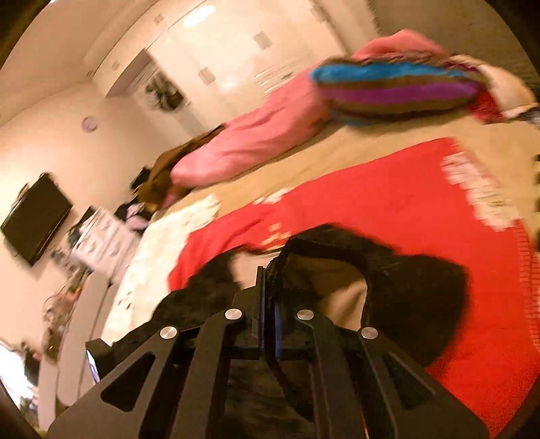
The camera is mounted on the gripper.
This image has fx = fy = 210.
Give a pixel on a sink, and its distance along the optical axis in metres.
I can't spot any sink.
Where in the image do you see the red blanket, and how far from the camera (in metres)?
column 405, row 209, 0.314 metres
